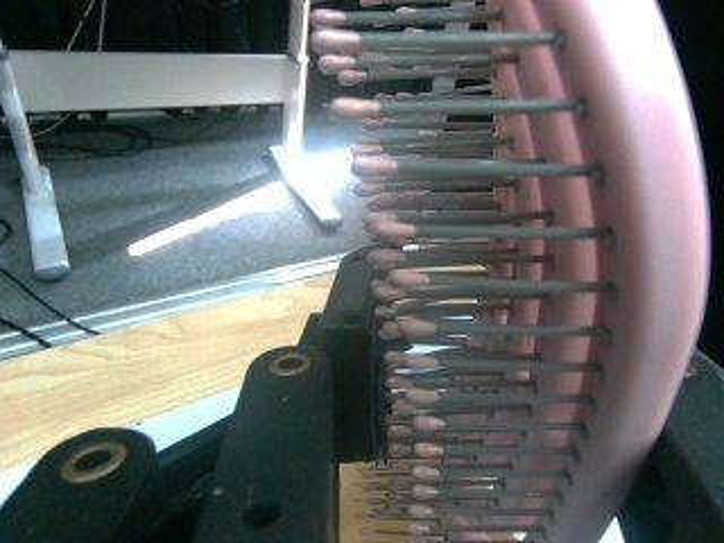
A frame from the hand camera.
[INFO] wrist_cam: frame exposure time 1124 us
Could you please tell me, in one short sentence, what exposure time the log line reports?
The log line reports an exposure time of 1124 us.
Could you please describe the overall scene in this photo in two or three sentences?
A pink hairbrush with grey, round-tipped bristles fills much of the right side of the view, close to the black parts of a gripper. Behind it are a light wood-look surface and a grey carpeted floor with white metal legs standing on it. Dark cables lie on the floor, and a bright patch of light falls across the carpet.
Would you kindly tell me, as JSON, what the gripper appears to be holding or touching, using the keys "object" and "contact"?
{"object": "pink hairbrush", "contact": "appears to be held or touched by the gripper"}
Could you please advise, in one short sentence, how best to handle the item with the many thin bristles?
Please grip it by its handle or solid body so the bristles are not bent.
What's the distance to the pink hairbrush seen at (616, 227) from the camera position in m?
0.05 metres
